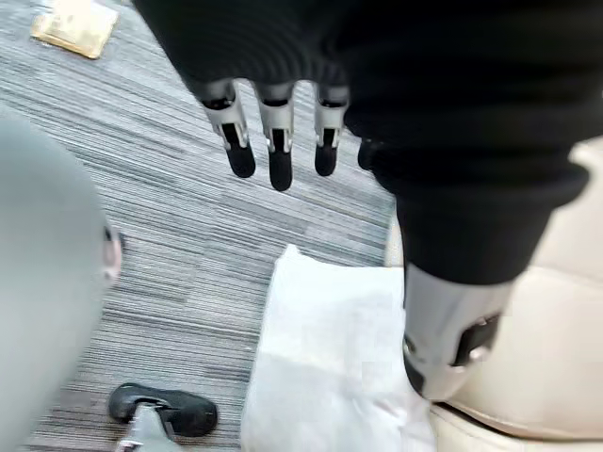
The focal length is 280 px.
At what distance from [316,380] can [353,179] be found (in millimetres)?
494

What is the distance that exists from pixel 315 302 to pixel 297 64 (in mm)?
430

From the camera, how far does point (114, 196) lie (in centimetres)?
53.3

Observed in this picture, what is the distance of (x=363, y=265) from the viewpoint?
2.352 ft

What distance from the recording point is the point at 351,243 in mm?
712

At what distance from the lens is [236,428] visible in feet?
1.80

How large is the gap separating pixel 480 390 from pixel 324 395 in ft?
0.68

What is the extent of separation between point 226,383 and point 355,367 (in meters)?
0.31

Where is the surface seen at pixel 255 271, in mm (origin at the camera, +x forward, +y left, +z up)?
(608, 115, -82)

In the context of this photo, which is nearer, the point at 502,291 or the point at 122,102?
the point at 502,291

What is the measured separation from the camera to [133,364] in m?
0.51

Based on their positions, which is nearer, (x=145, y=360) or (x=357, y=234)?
(x=145, y=360)

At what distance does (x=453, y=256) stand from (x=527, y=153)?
0.02 meters

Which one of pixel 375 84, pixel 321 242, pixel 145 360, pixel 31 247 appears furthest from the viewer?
pixel 321 242

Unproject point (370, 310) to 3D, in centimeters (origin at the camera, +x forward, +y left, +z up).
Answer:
(38.9, -8.3, -10.5)

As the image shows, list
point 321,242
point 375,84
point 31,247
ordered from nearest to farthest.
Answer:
point 375,84 < point 31,247 < point 321,242

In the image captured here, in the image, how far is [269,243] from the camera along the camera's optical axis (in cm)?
62.9

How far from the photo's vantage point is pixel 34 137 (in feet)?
0.57

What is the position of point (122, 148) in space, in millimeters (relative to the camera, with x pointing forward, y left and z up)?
(549, 358, 163)

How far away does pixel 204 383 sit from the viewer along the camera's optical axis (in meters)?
0.54

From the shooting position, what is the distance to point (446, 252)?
0.211 ft

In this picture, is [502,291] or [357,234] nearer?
[502,291]

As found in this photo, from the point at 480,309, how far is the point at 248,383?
1.955 ft
